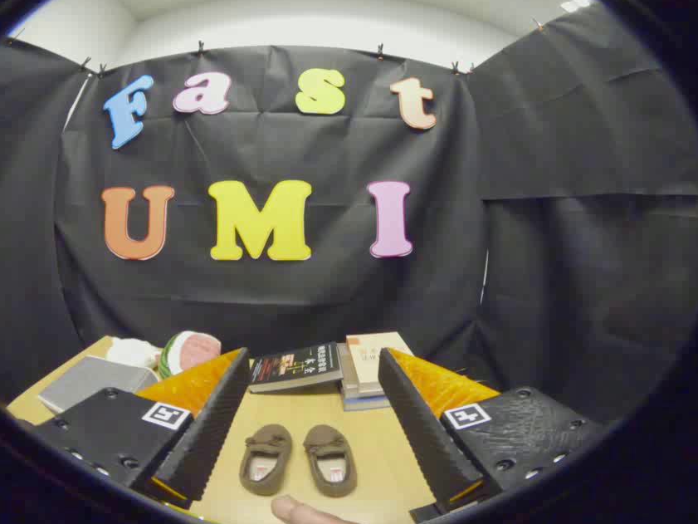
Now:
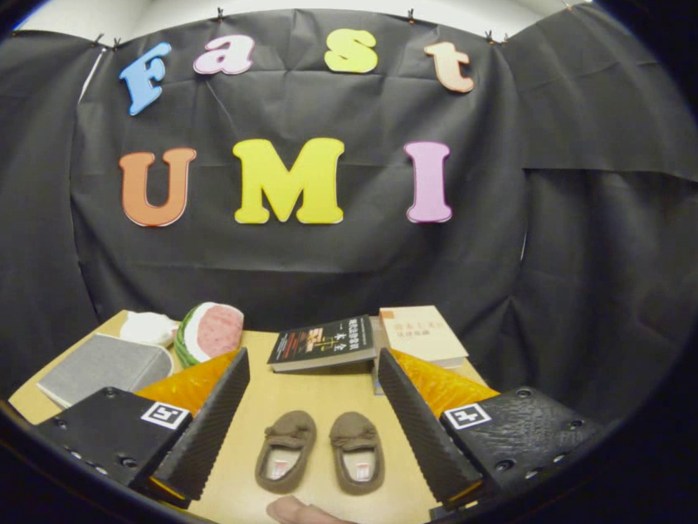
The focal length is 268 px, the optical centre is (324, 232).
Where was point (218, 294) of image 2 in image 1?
[196, 324]
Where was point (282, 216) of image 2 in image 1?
[254, 253]
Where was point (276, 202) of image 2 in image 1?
[249, 240]
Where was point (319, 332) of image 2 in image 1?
[290, 357]
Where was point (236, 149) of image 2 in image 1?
[211, 190]
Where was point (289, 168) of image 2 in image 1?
[260, 208]
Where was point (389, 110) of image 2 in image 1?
[354, 151]
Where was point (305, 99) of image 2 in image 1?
[276, 141]
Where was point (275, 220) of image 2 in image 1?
[248, 257]
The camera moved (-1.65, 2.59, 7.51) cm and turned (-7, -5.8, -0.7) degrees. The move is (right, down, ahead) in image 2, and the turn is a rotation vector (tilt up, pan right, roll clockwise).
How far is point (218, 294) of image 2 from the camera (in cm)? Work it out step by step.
In image 1: (196, 324)
Lens distortion: too large to triangulate
Estimated depth ≈ 87.5 cm
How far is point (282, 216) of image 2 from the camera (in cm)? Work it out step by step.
In image 1: (254, 253)
Lens distortion: small
Without the rotation = (254, 253) rotated by (7, 5.8, 0.7) degrees = (282, 219)
Disparity in y = 219 - 216 = 3 px, too small to triangulate
Estimated depth ≈ 86.5 cm
